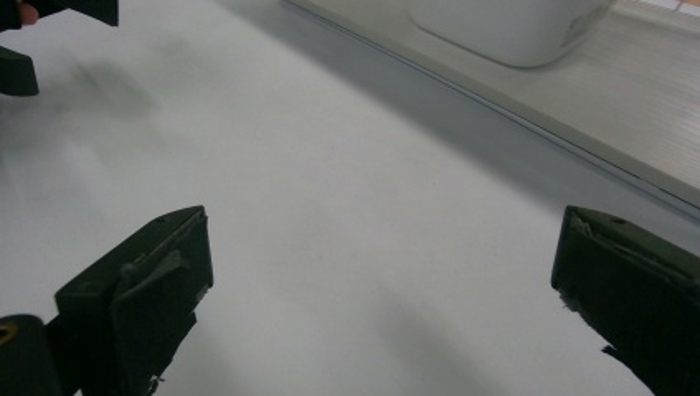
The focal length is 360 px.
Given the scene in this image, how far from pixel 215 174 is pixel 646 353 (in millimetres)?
212

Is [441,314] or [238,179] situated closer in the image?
[441,314]

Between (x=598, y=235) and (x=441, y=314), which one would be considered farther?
(x=441, y=314)

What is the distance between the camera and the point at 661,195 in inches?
7.00

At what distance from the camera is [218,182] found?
218mm

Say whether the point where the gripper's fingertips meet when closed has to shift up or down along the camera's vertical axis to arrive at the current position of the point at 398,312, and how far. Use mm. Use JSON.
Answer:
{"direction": "down", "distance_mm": 45}

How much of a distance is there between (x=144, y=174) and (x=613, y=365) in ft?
0.86

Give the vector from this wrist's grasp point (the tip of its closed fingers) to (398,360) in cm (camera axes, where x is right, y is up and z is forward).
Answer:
(1.2, -6.2, 3.7)

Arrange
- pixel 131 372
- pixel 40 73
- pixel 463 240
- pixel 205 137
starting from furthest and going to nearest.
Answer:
pixel 40 73
pixel 205 137
pixel 463 240
pixel 131 372

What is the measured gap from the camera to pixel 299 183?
8.29 inches

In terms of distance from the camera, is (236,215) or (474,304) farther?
(236,215)

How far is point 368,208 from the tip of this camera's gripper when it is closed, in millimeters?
84

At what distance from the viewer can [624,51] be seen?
231 mm

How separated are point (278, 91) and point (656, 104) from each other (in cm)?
23.5

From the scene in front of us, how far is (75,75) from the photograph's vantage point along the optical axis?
0.30m

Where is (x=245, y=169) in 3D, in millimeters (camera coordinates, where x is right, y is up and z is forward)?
(-64, 18, 222)

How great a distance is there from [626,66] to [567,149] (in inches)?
2.96

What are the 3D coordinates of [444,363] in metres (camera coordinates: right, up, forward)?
(0.039, -0.068, 0.147)

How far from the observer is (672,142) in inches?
7.19

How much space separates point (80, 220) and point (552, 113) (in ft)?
0.92

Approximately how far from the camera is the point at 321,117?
0.798 feet

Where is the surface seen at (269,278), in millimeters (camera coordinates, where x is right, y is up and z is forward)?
(-39, -40, 177)

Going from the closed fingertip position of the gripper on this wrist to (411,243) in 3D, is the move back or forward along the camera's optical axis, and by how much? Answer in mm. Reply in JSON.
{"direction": "forward", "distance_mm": 69}

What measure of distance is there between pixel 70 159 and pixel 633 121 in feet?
1.14

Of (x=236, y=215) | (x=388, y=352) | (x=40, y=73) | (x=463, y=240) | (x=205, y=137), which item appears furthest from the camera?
(x=40, y=73)

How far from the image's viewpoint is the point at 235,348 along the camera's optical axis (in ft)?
0.52

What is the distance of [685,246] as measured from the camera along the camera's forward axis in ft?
0.54
